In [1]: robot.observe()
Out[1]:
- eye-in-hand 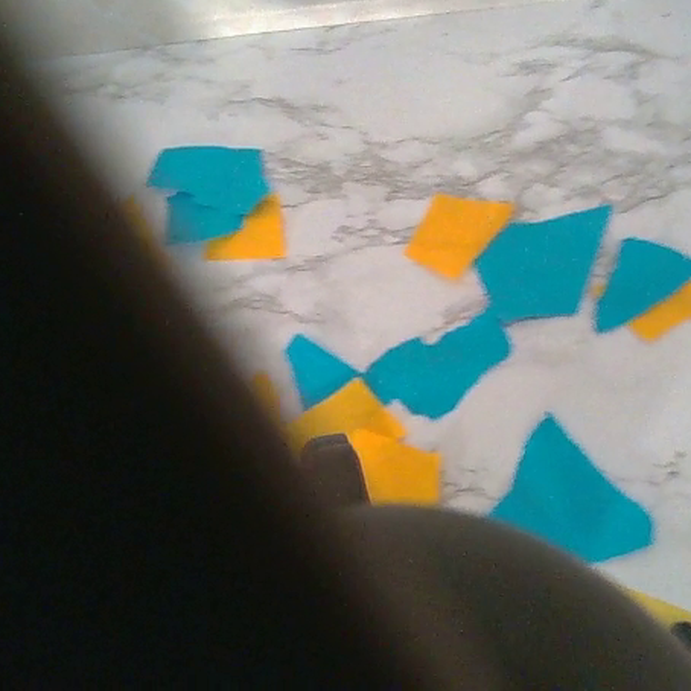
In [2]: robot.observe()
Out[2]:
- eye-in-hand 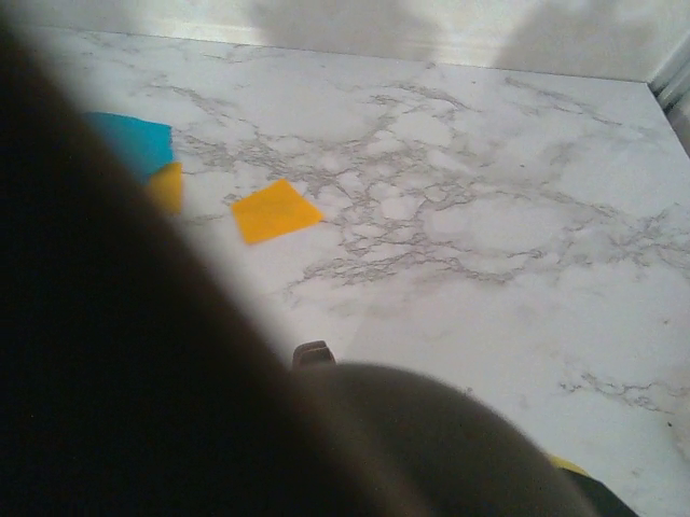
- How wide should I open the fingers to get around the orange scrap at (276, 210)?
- 5.7 cm or so.
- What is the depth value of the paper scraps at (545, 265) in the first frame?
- I'd estimate 34.2 cm.
